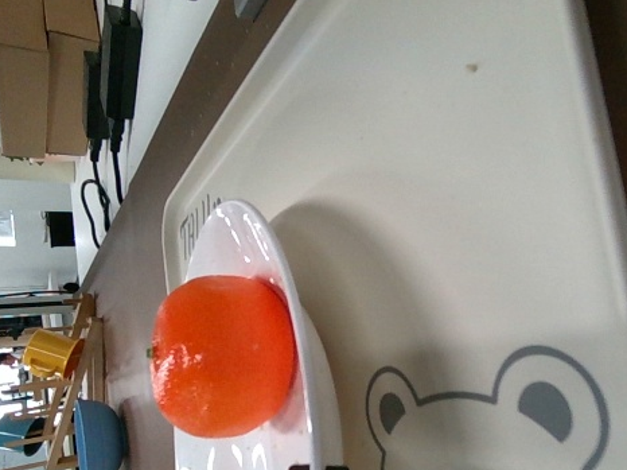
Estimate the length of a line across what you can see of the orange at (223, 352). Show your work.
Physical size ≈ 7.0 cm
Opposite edges: (223, 276), (223, 437)
Apparent size = 437 - 276 = 161 px
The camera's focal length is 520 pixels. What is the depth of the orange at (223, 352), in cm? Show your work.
Depth = focal length × physical size / apparent size = 520 × 7.0 / 161 = 22.6 cm
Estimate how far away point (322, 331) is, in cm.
23.5
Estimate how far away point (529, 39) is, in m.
0.135
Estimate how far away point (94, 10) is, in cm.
73.7
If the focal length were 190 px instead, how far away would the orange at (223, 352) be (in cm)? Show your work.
Depth = focal length × physical size / apparent size = 190 × 7.0 / 161 = 8.3 cm
